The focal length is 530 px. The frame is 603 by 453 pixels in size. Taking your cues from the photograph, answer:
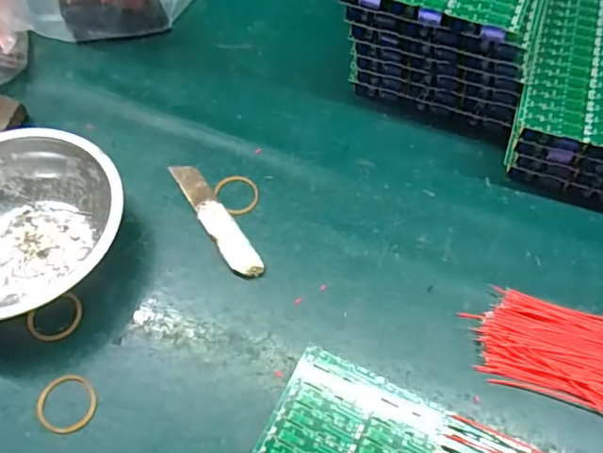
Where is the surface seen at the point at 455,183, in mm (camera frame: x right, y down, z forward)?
(108, -30, 375)

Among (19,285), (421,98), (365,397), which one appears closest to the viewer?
(365,397)

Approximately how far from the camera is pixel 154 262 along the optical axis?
13.52 inches

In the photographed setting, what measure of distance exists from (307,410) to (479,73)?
24.6 centimetres

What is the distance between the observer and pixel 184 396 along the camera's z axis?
296mm

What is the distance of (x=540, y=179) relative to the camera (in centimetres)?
37.0

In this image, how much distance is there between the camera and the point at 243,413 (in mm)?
294

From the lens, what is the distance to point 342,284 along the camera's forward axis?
1.095 ft

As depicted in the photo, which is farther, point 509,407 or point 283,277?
point 283,277

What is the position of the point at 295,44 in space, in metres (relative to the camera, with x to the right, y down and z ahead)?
(-0.005, -0.150, 0.441)

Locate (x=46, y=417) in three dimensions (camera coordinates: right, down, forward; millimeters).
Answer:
(-138, 103, 290)

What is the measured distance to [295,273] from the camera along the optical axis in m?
0.337

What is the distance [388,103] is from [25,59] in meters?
0.291

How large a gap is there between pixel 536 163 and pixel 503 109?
1.93 inches

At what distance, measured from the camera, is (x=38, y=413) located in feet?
0.956

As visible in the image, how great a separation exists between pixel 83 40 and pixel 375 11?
24.5 cm

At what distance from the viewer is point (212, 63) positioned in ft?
1.411

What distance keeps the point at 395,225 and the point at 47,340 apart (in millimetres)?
226

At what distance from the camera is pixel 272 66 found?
1.408ft

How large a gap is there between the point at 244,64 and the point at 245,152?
3.56 inches

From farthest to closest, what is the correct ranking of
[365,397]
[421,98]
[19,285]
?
1. [421,98]
2. [19,285]
3. [365,397]

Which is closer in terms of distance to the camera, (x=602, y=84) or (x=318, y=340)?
(x=318, y=340)
